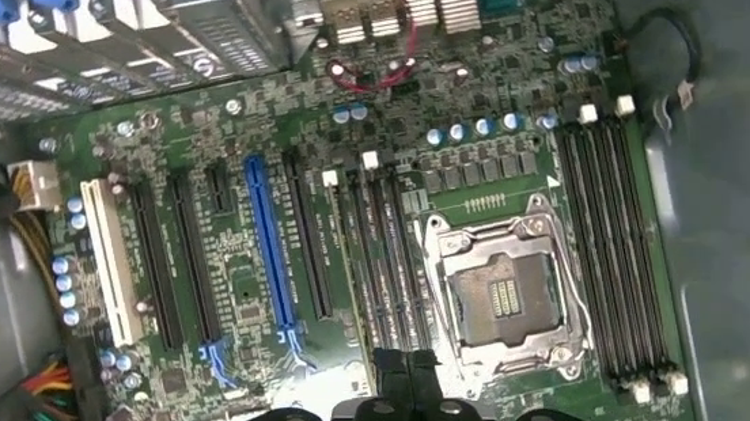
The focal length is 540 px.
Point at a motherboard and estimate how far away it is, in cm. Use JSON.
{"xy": [262, 231], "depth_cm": 27.7}
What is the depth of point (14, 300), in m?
0.257
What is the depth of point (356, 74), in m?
0.265
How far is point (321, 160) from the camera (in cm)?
28.6
